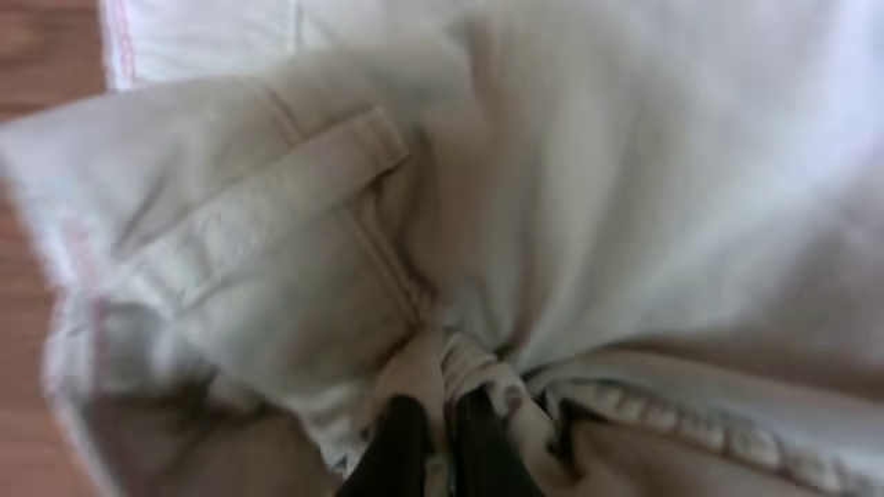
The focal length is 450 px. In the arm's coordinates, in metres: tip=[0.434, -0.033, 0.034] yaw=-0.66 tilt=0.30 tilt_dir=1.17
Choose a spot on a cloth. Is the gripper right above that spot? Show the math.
Cloth: at (567, 178)
Spot straight below the gripper: (452, 335)
Offset right in the picture ≈ 0.033 m
Offset up in the picture ≈ 0.049 m
Picture right, in the arm's axes = (cos(yaw), sin(yaw)) = (cos(-0.66), sin(-0.66)) = (0.790, -0.613)
Picture up, in the arm's axes = (-sin(yaw), cos(yaw)) = (0.613, 0.790)
Move = offset right * picture right + offset up * picture up = 0.033 * (0.790, -0.613) + 0.049 * (0.613, 0.790) = (0.056, 0.018) m
Goal = tip + move = (0.434, -0.033) + (0.056, 0.018) = (0.490, -0.015) m
Length of the move = sqrt(0.056^2 + 0.018^2) = 0.059 m
Lined up (within 0.02 m)? 0.059 >= 0.02, so no
